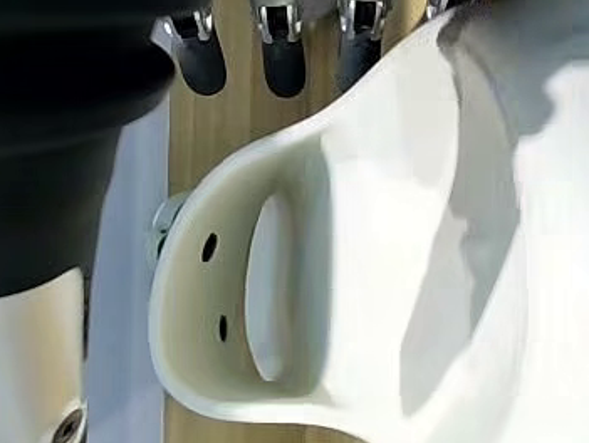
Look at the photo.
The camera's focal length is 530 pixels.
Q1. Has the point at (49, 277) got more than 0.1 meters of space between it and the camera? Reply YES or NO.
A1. NO

